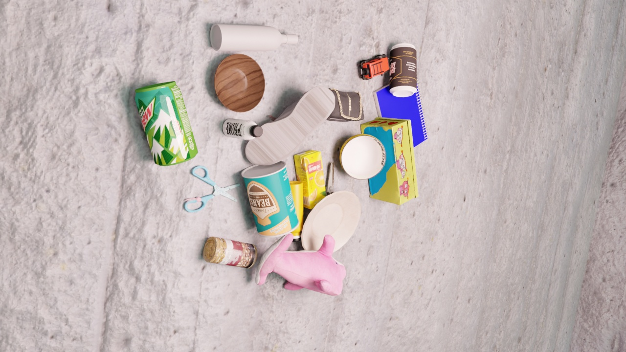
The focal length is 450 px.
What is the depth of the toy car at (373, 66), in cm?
117.3
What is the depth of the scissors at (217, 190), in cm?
95.7
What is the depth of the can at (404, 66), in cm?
120.6
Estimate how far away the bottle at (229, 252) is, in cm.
98.2
